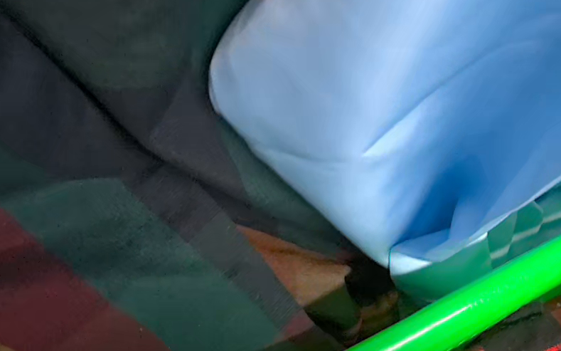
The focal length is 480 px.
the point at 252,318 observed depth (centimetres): 19.7
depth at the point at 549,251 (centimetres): 19.5
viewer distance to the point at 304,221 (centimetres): 21.1
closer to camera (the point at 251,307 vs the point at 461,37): point at 461,37
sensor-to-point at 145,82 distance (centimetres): 15.3
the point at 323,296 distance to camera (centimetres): 22.3
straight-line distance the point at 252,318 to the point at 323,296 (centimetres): 4.0
